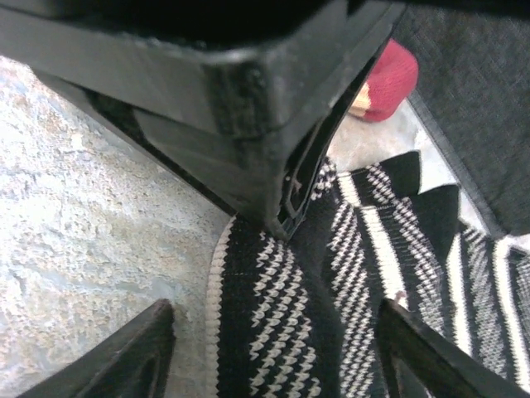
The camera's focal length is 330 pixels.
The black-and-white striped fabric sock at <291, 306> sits 0.7 centimeters from the gripper's fingertips.
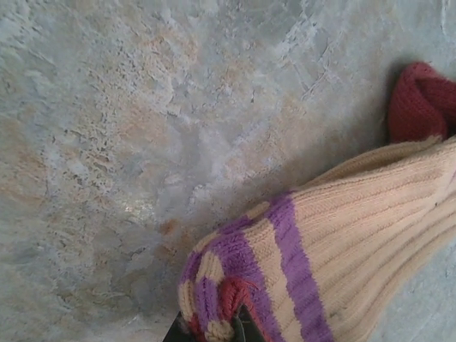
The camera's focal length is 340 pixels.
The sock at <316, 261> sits 5.1 centimeters from the gripper's fingertips.
